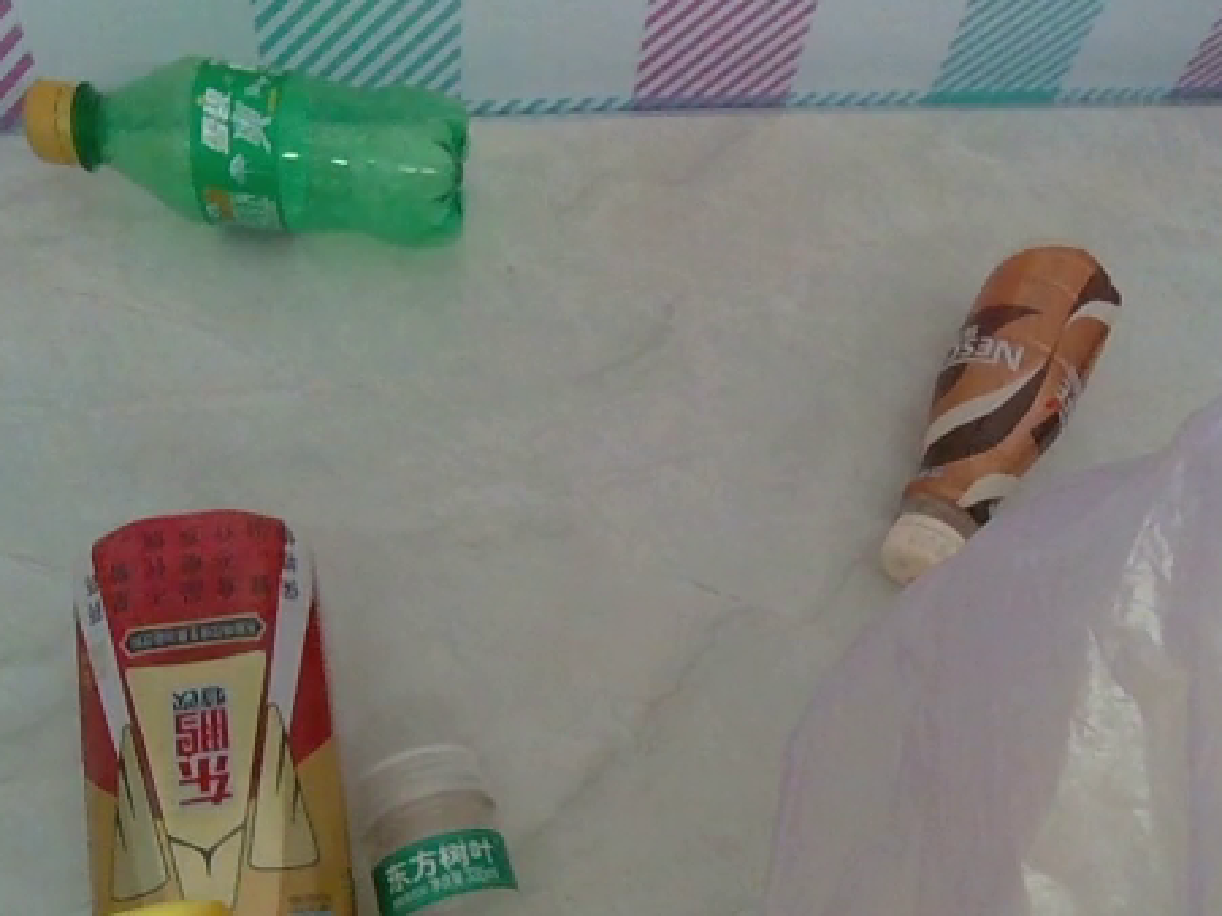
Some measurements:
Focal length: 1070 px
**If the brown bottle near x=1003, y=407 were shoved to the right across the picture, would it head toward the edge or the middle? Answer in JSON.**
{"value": "the edge"}

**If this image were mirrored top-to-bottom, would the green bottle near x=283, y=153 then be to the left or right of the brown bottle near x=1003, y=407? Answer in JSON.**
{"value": "left"}

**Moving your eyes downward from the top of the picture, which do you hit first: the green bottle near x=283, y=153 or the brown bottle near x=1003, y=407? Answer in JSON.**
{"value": "the green bottle"}

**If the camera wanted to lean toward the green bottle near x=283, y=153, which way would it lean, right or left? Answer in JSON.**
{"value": "left"}

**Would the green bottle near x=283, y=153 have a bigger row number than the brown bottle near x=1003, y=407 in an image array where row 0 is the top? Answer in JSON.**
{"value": "no"}

